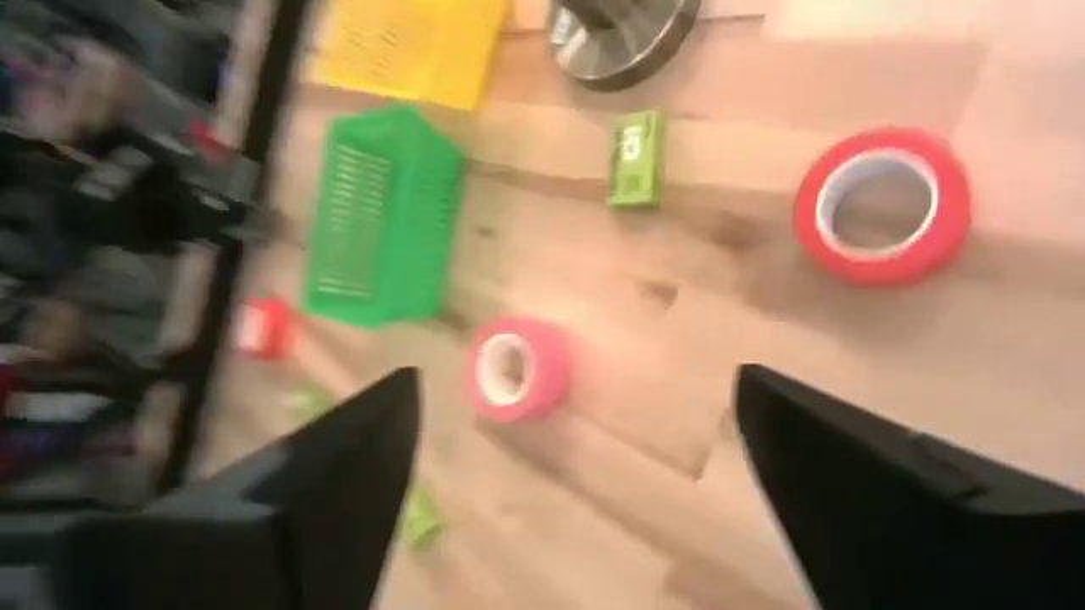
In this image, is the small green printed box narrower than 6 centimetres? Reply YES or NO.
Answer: YES
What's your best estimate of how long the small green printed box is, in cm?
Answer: 5.2
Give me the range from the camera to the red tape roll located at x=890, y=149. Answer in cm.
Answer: 22.0
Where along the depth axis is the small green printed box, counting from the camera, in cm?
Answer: 30.0
